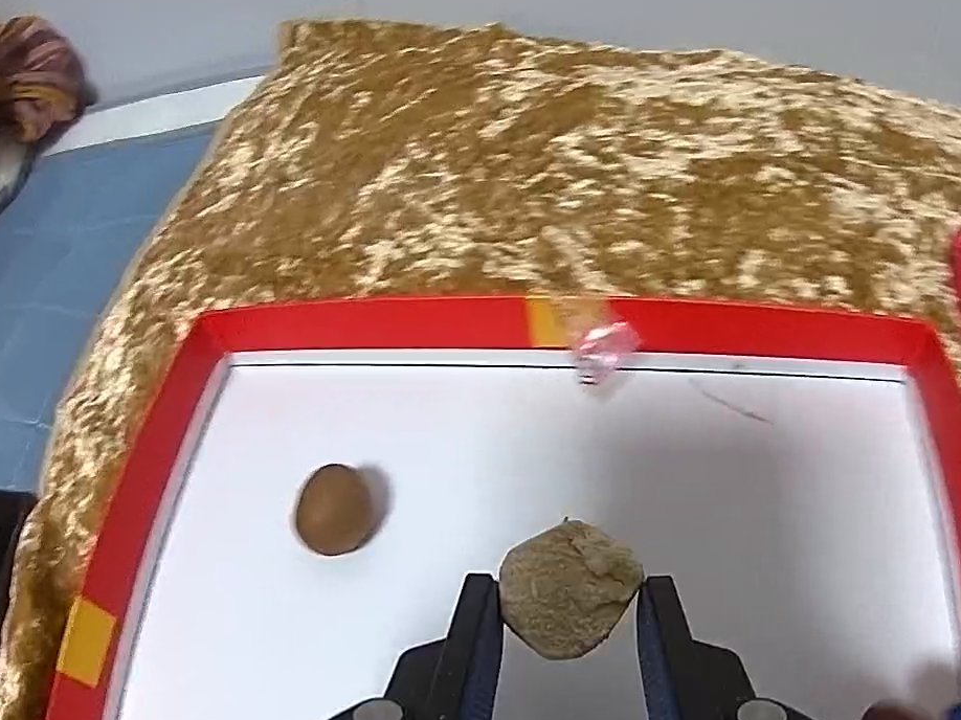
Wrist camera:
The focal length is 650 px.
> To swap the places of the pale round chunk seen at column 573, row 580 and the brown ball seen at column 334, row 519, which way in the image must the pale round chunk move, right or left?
left
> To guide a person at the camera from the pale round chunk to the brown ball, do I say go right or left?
left
